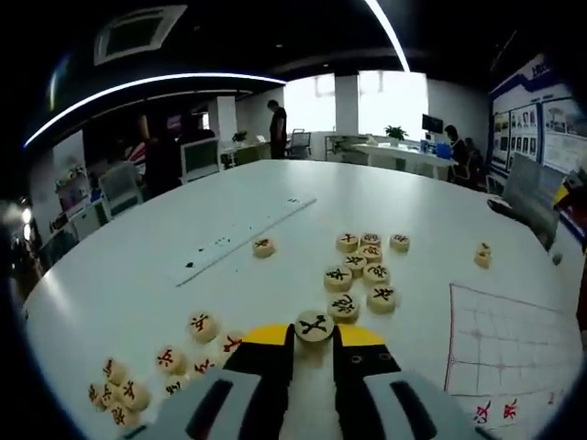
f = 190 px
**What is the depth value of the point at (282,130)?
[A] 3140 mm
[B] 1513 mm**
A

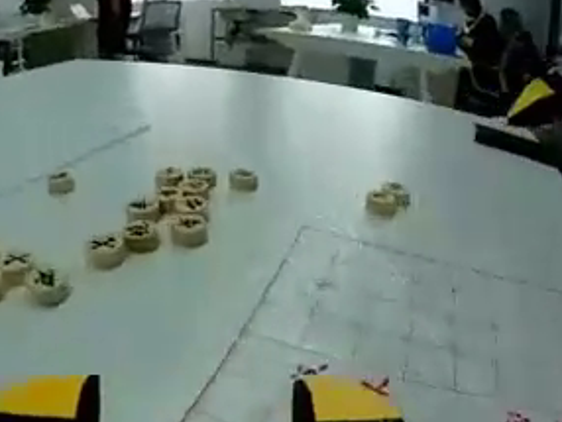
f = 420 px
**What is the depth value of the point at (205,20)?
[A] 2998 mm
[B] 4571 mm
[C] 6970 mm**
B

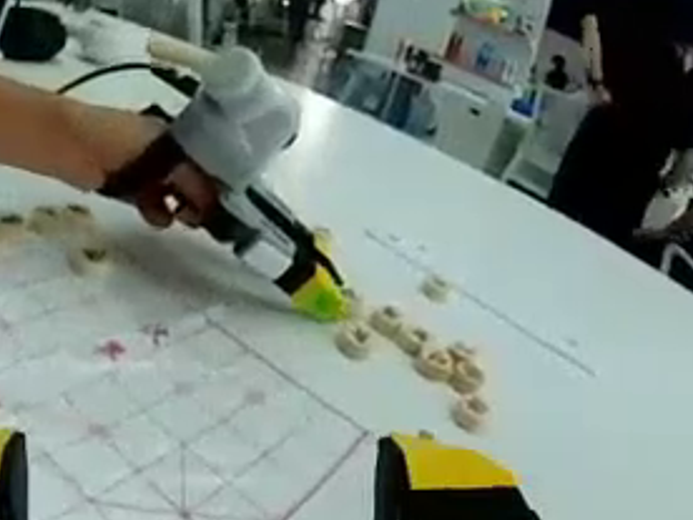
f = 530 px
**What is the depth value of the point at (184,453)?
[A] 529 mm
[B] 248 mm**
B

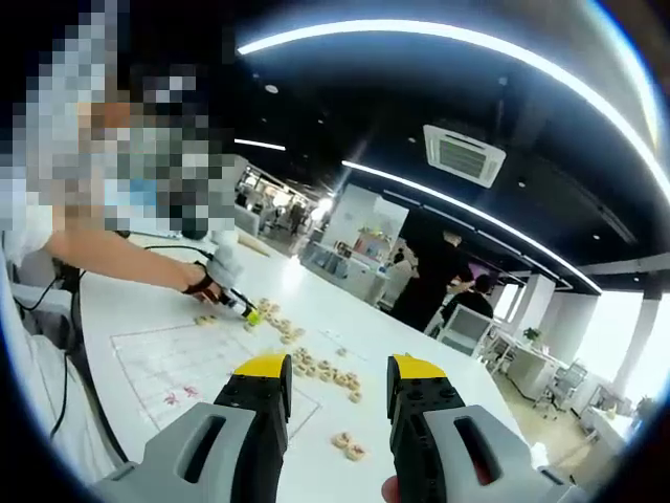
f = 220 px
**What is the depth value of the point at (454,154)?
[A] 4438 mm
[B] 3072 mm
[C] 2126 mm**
C

